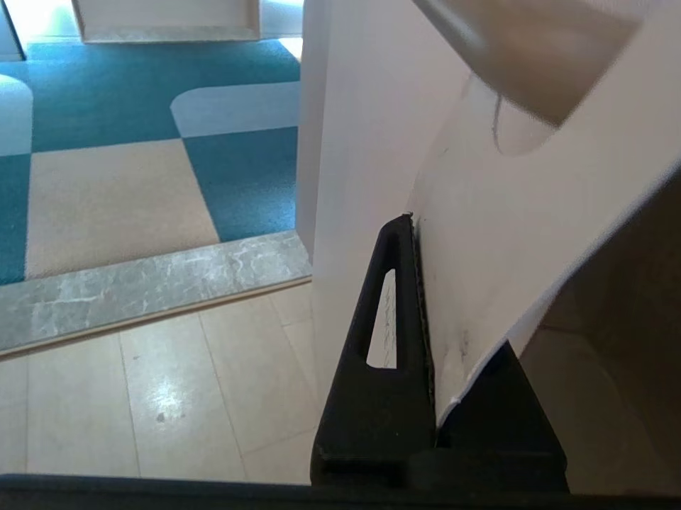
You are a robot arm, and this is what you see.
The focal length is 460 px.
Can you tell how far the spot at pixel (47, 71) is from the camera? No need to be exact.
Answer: It's roughly 217cm from the lens.
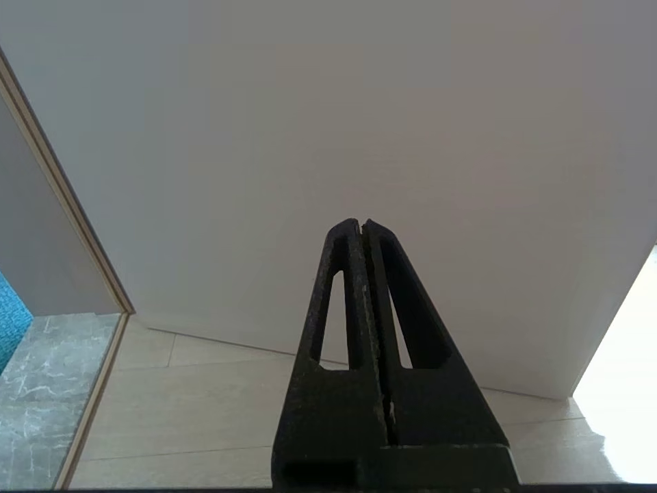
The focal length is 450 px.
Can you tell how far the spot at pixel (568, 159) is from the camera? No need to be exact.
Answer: It's roughly 55cm from the lens.
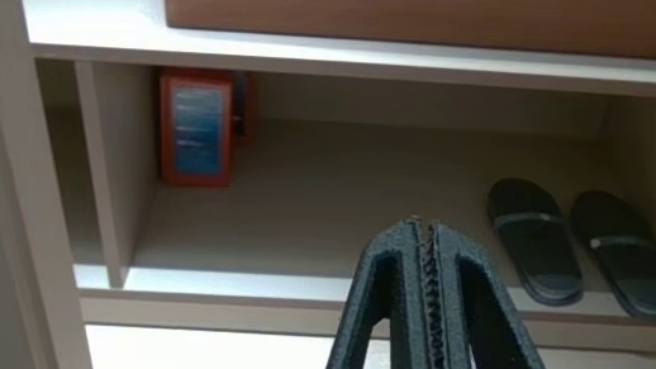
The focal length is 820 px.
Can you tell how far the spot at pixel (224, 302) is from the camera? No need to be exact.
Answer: It's roughly 113cm from the lens.
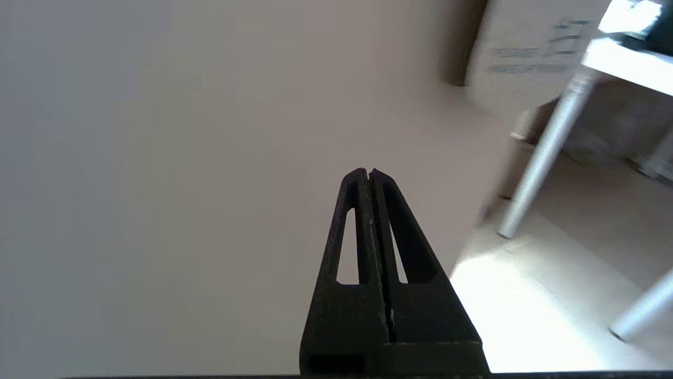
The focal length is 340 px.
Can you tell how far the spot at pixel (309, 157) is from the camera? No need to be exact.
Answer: It's roughly 32cm from the lens.
